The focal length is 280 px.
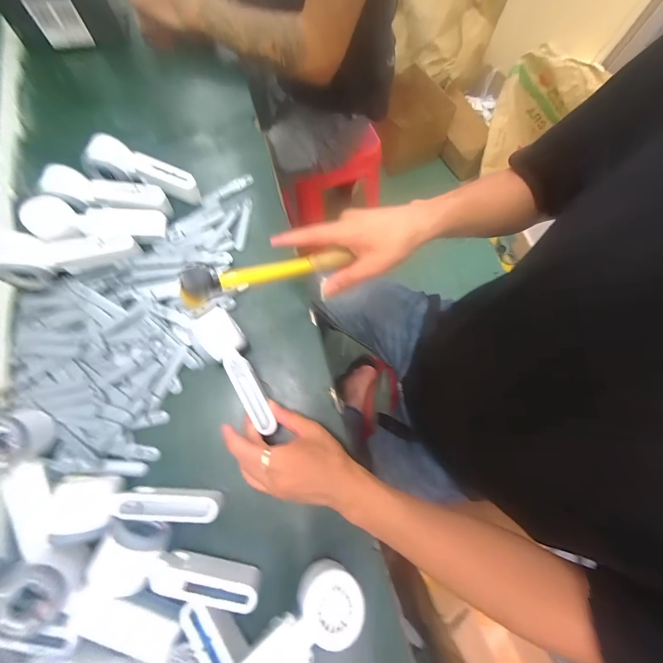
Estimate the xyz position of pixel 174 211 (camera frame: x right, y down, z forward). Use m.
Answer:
(-0.247, -0.189, 0.448)

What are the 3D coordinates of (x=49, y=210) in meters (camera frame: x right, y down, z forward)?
(-0.389, -0.166, 0.390)

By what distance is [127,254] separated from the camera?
0.41 m

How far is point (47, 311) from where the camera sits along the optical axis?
0.38 metres

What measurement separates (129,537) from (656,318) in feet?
2.58

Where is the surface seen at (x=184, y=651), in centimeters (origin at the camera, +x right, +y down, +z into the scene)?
(-14.4, 31.4, 27.8)

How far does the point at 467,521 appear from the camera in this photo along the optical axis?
12.20 inches

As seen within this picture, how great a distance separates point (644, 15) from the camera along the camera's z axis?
88.2 centimetres

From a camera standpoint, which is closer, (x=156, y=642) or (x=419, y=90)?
(x=156, y=642)

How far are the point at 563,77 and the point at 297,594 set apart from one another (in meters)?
1.64

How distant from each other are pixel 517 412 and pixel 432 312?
242mm

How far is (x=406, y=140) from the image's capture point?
3.999ft

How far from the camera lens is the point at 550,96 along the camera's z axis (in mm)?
1089

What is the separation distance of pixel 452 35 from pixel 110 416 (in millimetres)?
1996

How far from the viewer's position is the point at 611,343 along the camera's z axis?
1.595 ft

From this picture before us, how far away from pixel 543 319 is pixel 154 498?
675 mm

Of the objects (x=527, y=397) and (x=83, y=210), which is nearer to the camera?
(x=83, y=210)

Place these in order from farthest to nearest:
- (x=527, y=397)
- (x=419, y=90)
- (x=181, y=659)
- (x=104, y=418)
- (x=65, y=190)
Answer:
(x=419, y=90) → (x=527, y=397) → (x=65, y=190) → (x=104, y=418) → (x=181, y=659)

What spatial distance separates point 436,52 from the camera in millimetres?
1395

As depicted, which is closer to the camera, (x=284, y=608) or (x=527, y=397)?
(x=284, y=608)

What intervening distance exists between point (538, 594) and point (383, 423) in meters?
0.33

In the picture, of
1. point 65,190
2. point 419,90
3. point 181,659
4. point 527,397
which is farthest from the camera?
point 419,90

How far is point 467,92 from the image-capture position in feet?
4.57
